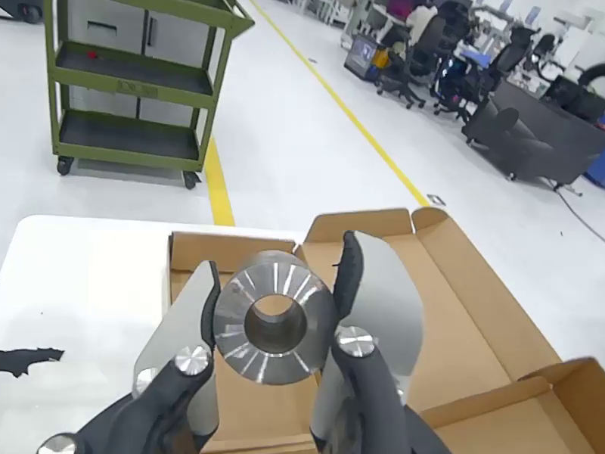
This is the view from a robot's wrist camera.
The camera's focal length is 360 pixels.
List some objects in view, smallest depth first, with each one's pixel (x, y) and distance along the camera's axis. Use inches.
white cabinet: [169, 38], 61.1 in
white cabinet: [80, 97], 65.2 in
white cabinet: [155, 110], 68.9 in
black chair: [442, 33], 127.6 in
black chair: [476, 85], 137.0 in

